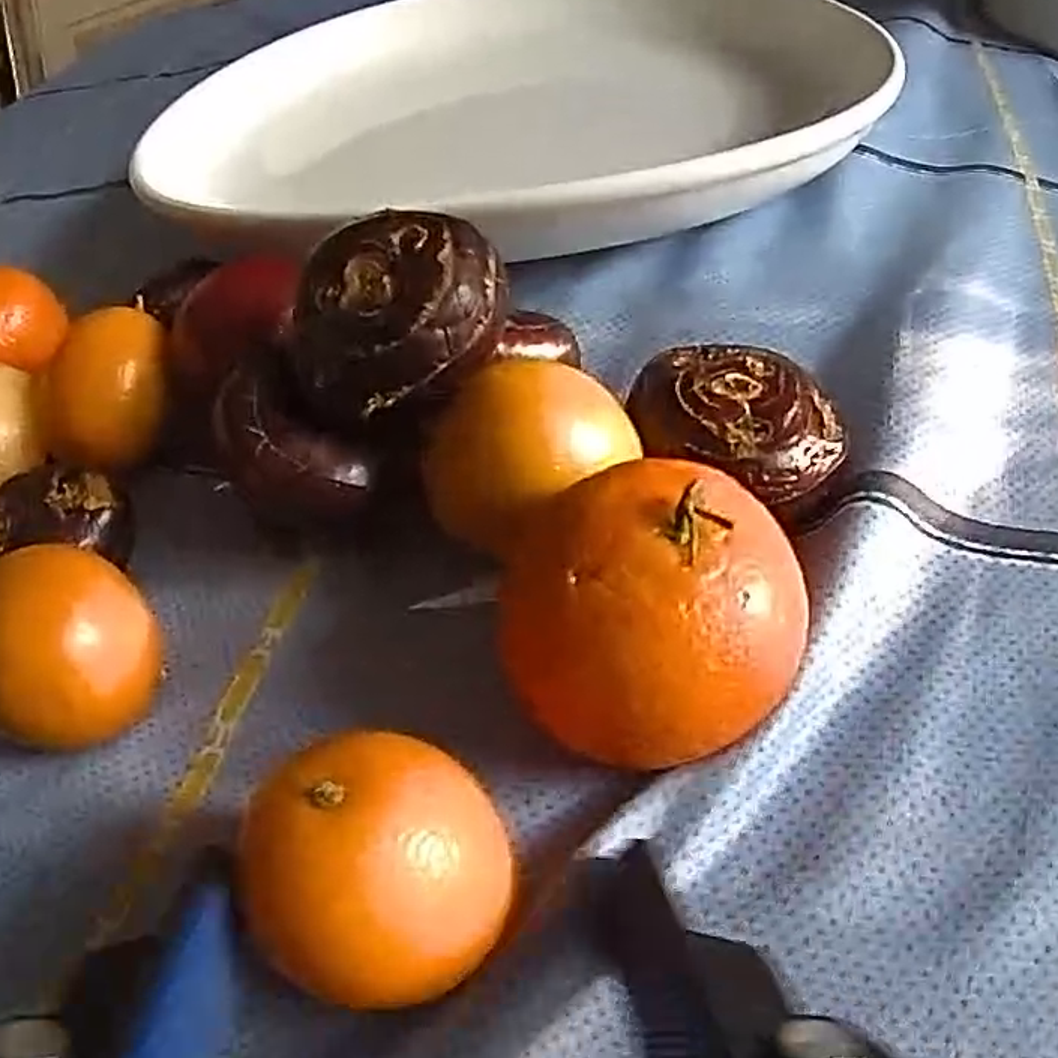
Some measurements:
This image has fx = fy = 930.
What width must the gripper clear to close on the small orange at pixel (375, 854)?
Approximately 3.5 centimeters
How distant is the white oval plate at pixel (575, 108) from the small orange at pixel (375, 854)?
Approximately 28.8 centimeters
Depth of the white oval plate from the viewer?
Approximately 29.0 centimeters
